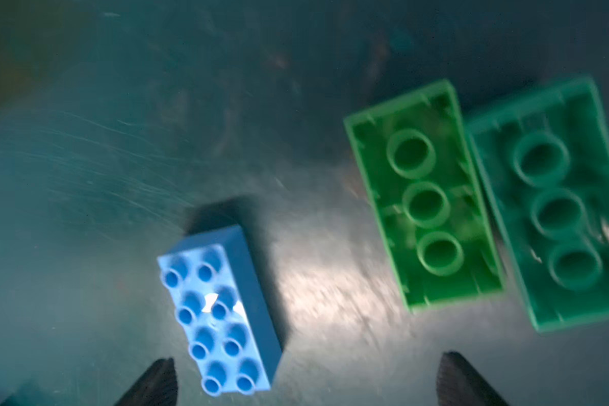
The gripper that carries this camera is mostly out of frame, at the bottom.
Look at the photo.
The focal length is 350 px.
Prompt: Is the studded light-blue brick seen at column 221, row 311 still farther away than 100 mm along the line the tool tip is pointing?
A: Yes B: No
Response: B

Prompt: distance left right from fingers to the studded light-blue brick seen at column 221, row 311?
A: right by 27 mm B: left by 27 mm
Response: B

